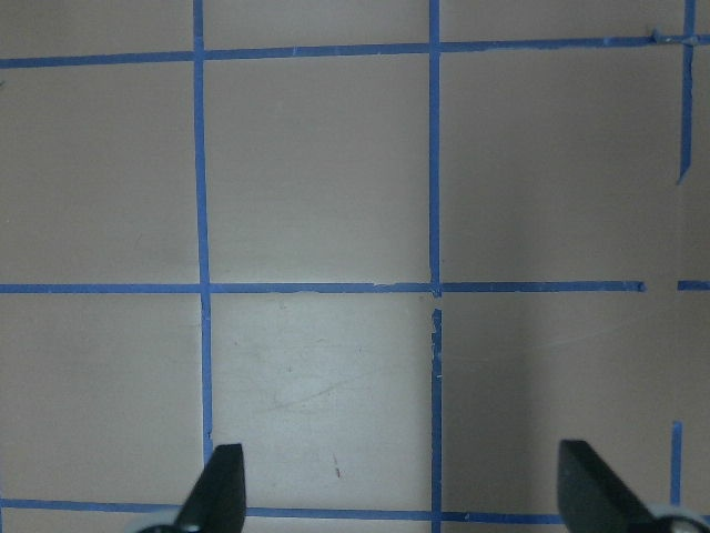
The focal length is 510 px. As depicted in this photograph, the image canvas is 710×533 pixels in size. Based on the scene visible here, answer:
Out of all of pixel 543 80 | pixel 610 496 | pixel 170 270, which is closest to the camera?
pixel 610 496

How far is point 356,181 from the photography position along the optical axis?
20.59 inches

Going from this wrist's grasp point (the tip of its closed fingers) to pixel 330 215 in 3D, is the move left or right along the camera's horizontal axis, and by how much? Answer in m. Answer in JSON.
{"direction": "left", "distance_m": 0.041}

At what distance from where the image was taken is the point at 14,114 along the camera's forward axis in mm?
543

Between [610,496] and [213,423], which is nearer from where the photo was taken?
[610,496]

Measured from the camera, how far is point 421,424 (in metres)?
0.533

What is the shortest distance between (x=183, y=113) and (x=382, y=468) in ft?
1.383

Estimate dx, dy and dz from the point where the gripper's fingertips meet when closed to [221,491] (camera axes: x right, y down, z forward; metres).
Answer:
(-0.045, -0.004, -0.036)

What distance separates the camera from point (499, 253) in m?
0.517

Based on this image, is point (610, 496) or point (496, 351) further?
point (496, 351)

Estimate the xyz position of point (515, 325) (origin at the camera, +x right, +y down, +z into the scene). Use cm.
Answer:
(15.9, 5.8, 52.0)

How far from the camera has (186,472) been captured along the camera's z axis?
553mm

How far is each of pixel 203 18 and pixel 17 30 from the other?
20.1 centimetres

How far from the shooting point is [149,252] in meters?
0.542

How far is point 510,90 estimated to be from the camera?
0.507 metres

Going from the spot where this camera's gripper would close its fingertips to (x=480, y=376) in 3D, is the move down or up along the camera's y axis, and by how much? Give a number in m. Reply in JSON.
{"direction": "down", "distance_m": 0.053}

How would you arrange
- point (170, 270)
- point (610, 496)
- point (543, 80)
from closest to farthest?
point (610, 496) → point (543, 80) → point (170, 270)

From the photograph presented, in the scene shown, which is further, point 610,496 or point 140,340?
point 140,340

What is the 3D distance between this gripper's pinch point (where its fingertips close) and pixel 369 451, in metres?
0.401

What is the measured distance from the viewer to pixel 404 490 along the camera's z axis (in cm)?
53.8

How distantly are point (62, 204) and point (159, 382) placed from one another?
0.215 metres

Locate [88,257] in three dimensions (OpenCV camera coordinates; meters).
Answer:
(-0.287, -0.012, 0.547)

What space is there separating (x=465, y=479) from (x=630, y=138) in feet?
1.246

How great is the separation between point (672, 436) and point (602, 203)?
0.805 feet

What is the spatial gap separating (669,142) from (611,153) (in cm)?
5.6

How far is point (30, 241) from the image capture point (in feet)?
1.804

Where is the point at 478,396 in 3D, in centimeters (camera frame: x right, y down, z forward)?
(12.4, 13.1, 52.7)
